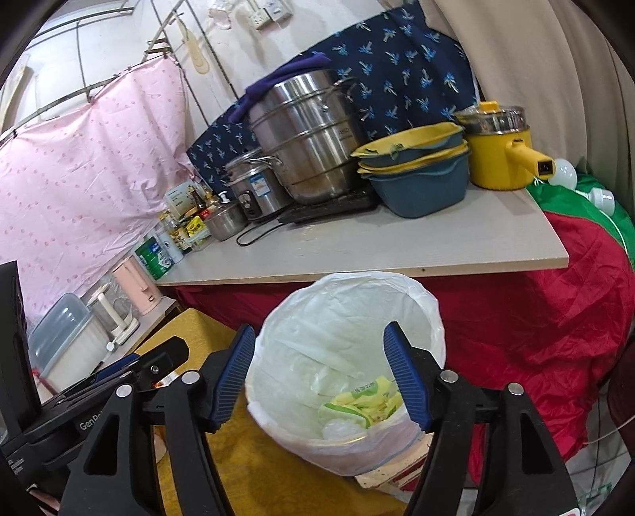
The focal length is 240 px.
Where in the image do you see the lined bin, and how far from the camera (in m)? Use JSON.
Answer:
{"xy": [341, 377], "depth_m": 0.427}

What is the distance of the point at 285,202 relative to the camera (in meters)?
0.837

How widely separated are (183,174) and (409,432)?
151.7 cm

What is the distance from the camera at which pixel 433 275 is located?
30.5 centimetres

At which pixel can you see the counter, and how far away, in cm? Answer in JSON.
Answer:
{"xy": [397, 242], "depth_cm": 38.7}

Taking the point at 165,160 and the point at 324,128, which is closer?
the point at 324,128

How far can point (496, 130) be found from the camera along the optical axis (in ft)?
1.009

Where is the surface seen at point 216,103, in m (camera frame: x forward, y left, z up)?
(1.013, 0.549, 0.869)

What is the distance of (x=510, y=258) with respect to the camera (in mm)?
239

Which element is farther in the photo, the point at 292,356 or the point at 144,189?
the point at 144,189

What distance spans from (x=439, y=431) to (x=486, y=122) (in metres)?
0.488

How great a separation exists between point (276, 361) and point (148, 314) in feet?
2.694

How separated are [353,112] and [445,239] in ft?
1.259

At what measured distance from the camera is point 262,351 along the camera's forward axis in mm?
315

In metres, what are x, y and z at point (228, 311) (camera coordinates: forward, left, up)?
(0.898, 0.350, -0.174)

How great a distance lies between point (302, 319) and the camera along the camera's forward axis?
1.244 feet

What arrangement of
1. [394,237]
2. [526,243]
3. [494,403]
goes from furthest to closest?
[394,237] > [526,243] > [494,403]

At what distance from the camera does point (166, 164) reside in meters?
1.082

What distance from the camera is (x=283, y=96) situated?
43.8cm
